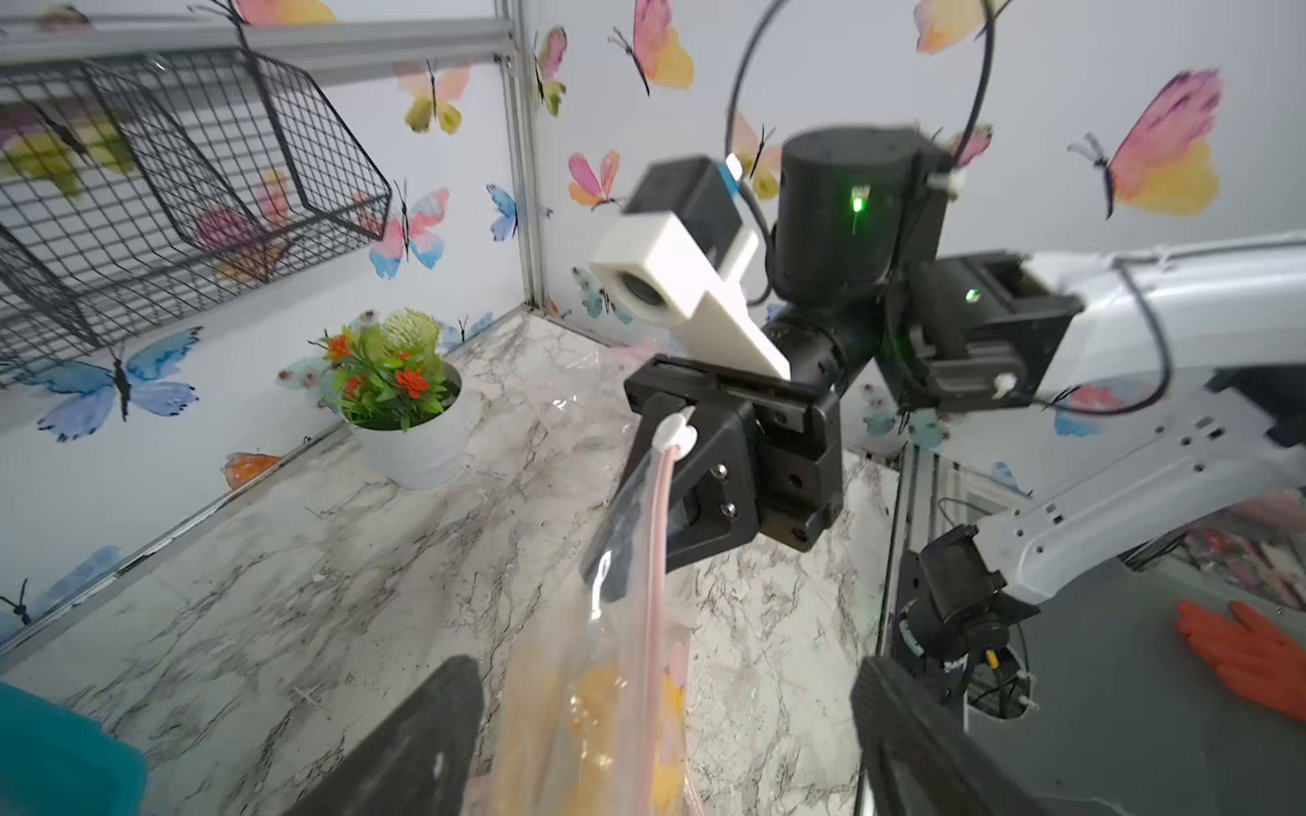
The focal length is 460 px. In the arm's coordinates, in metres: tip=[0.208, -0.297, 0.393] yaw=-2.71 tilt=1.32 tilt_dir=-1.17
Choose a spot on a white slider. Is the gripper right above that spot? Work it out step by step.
White slider: pixel (673, 435)
Where the gripper would land: below the image
Error right in the image ≈ 0.008 m
Error up in the image ≈ 0.088 m
Image right, in the arm's axes = (cos(yaw), sin(yaw)) = (cos(-2.71), sin(-2.71)) = (-0.908, -0.418)
Image up, in the arm's axes = (-sin(yaw), cos(yaw)) = (0.418, -0.908)
Move = error right · image right + error up · image up = 0.008 · (-0.908, -0.418) + 0.088 · (0.418, -0.908) = (0.030, -0.083) m
Target = tip + move = (0.208, -0.297) + (0.030, -0.083) = (0.238, -0.380) m
Distance to move = √(0.030² + (-0.083)²) = 0.088 m
Lined up (within 0.02 m)? 0.088 ≥ 0.02, so no
